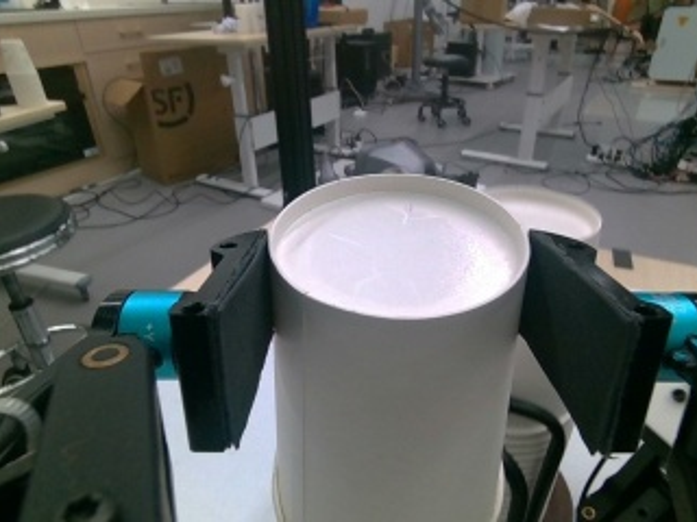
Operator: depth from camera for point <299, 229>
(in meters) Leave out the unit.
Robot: 0.107
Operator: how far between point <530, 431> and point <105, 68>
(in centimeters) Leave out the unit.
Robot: 261.4
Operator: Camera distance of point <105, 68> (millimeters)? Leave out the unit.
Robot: 2266
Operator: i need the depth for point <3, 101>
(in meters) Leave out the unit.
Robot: 1.307
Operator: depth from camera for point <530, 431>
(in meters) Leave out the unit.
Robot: 0.199
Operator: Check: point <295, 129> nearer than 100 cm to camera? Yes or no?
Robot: No
